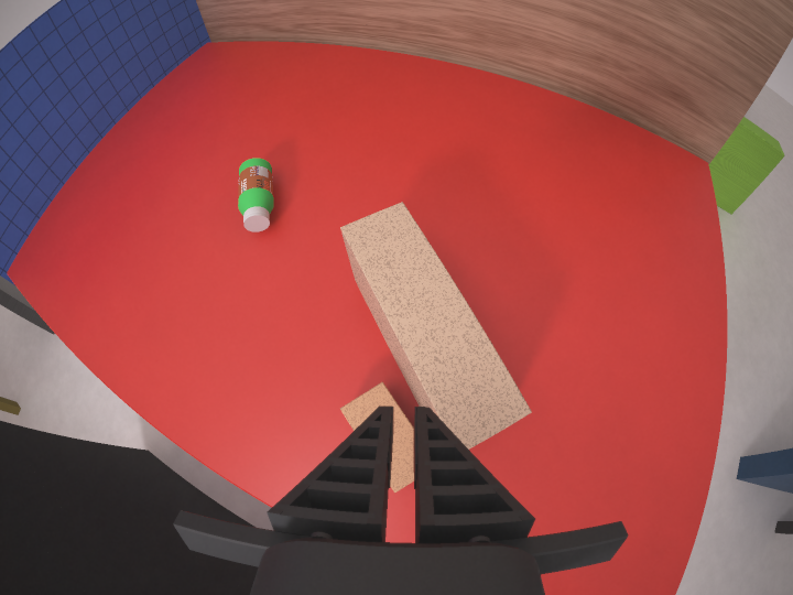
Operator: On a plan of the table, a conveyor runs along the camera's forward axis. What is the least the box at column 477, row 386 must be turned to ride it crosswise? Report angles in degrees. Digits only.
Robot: 64
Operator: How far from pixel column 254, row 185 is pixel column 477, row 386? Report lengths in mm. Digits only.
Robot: 323
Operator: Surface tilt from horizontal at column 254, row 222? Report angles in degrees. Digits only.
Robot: 89
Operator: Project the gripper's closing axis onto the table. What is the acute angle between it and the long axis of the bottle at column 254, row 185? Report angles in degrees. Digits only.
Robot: 74
